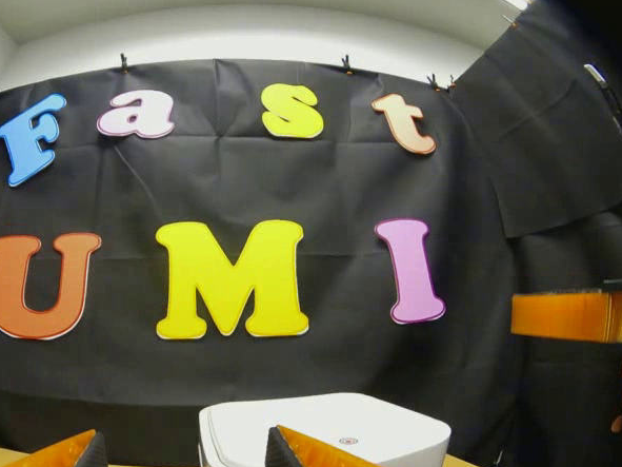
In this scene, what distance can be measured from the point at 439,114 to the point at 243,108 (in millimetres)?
698

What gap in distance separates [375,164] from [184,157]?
1.823ft

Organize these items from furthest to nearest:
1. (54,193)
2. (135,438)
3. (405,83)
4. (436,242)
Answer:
(405,83) > (436,242) > (54,193) > (135,438)

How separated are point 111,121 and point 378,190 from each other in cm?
81.1

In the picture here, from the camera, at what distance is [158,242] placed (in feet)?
2.442

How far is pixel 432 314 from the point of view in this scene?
852 millimetres

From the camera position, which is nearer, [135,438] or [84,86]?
[135,438]

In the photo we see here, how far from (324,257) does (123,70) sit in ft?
3.126

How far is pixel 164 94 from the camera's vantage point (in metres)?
0.915

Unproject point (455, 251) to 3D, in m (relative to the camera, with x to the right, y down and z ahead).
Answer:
(0.423, 0.037, 0.911)

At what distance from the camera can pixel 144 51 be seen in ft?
3.183

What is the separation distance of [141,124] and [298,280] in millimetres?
668

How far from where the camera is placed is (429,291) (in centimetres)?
87.7

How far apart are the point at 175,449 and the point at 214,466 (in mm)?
557

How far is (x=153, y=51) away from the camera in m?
0.980

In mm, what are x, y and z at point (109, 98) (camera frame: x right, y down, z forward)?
(-570, -521, 851)

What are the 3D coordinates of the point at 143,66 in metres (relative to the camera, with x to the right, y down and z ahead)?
(-0.491, -0.683, 0.930)

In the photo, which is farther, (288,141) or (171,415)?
(288,141)

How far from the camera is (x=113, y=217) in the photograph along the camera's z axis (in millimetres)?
728

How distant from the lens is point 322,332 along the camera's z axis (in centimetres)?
80.0

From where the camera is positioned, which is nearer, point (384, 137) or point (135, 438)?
point (135, 438)

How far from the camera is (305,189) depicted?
94.1 centimetres

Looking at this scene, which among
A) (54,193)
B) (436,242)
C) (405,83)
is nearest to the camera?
(54,193)
